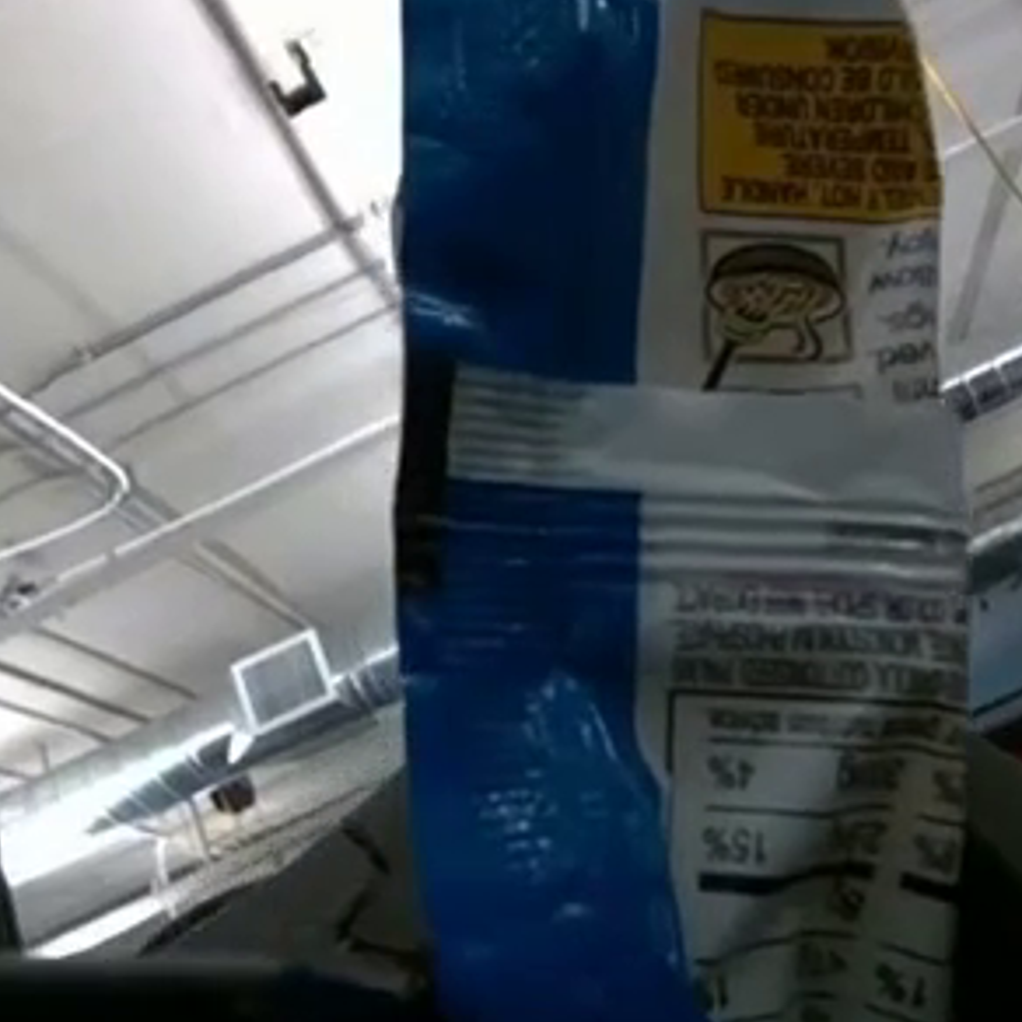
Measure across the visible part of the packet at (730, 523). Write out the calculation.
True size ~ 3.5 cm
Opposite edges: (397, 523), (964, 523)
Apparent size = 964 - 397 = 567 px
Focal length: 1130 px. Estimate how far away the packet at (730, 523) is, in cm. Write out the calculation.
Depth = focal length * true size / apparent size = 1130 * 3.5 / 567 = 7.0 cm
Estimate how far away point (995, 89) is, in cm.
312.4
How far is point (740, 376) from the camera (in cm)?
7.2
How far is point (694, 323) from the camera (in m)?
0.072
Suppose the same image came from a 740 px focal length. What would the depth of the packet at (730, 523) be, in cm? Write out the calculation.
Depth = focal length * true size / apparent size = 740 * 3.5 / 567 = 4.6 cm
